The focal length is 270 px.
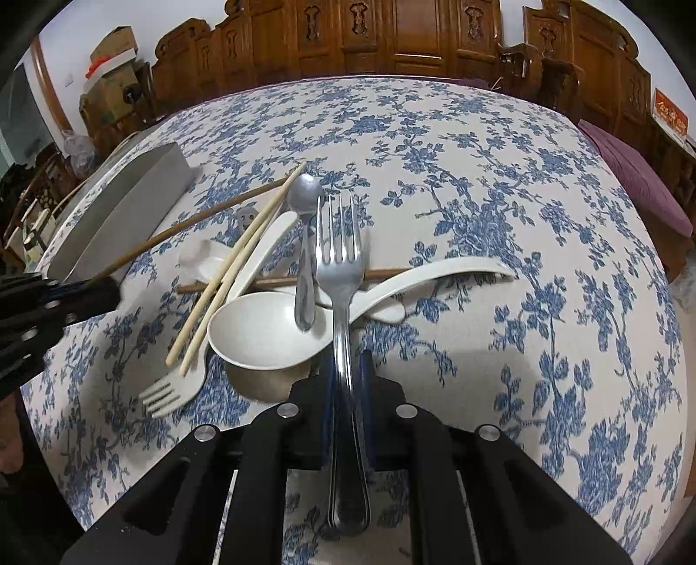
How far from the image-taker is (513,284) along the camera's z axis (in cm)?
14.2

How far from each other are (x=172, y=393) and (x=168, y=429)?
23mm

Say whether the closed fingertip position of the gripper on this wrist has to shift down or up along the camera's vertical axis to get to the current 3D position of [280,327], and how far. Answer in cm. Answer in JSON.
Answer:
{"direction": "up", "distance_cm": 1.9}

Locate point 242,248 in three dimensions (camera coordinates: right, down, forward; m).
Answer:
(-0.068, -0.029, 0.166)

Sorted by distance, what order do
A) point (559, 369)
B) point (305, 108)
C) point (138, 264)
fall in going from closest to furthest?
1. point (559, 369)
2. point (138, 264)
3. point (305, 108)

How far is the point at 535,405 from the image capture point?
4.08 inches

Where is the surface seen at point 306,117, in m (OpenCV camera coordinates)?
(-0.056, -0.248, 0.318)

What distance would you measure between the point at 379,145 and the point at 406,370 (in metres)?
0.225

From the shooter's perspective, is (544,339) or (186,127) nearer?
(544,339)

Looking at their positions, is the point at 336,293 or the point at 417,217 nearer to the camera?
the point at 336,293

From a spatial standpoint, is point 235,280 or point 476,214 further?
point 476,214

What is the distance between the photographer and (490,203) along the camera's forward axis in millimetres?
182

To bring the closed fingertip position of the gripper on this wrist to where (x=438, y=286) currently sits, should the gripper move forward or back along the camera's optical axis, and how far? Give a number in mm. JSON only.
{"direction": "forward", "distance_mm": 20}

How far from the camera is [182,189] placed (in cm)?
25.1

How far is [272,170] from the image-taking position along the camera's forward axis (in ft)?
0.792

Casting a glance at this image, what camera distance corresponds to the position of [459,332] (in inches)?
5.21

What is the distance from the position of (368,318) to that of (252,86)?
149.3 centimetres

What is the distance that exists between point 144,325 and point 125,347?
0.026 meters

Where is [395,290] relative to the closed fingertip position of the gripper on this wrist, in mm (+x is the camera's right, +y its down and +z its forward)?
(24, -38, 7)

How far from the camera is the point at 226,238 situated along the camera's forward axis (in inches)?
7.70

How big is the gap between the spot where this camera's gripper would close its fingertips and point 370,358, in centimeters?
2.0

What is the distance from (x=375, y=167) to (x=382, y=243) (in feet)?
0.310

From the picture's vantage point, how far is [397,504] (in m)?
0.091

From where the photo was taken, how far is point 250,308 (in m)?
0.138

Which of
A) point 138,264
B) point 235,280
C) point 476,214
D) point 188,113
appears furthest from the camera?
point 188,113

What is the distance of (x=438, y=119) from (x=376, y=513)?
15.24 inches

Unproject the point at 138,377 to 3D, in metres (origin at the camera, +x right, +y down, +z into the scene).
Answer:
(-0.145, 0.059, 0.138)
